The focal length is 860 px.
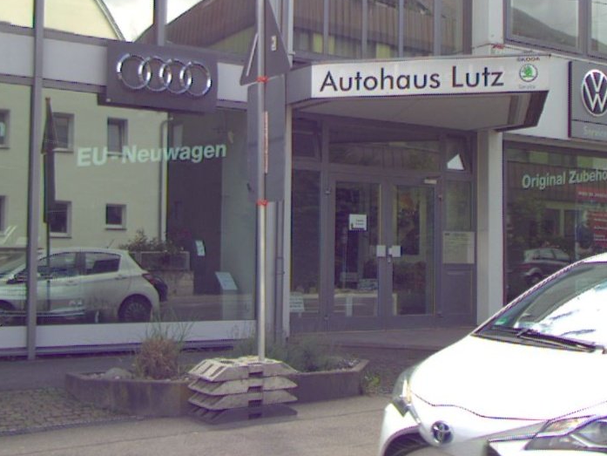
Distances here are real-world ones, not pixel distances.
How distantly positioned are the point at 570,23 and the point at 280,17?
5.71 meters

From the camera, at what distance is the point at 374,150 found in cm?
1490

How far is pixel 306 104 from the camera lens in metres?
11.6

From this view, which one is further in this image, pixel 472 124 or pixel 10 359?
pixel 472 124

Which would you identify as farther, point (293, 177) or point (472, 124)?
point (293, 177)

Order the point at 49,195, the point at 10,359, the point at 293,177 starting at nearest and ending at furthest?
the point at 10,359
the point at 293,177
the point at 49,195

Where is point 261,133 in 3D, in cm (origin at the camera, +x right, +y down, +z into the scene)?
(-36, -75, 714)

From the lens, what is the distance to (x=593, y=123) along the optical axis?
14347 mm

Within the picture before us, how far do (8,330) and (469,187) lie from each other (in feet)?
23.7

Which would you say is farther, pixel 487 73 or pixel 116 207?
pixel 116 207

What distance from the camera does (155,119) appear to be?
1364cm

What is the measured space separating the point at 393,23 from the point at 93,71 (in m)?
4.86

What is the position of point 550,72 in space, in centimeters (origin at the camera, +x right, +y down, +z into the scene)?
(395, -240, 1403)

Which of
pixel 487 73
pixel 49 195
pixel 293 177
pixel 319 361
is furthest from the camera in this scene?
pixel 49 195

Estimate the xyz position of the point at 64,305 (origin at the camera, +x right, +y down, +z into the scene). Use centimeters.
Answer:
(-290, 90, 1021)

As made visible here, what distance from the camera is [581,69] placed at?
14.2m

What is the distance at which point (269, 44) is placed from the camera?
699 centimetres

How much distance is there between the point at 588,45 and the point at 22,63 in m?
9.45

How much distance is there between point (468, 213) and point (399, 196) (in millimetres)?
5525

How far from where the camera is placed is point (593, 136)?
1506cm

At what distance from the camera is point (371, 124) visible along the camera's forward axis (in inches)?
581

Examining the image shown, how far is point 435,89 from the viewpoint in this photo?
10593mm

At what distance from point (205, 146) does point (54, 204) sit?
32.1 feet
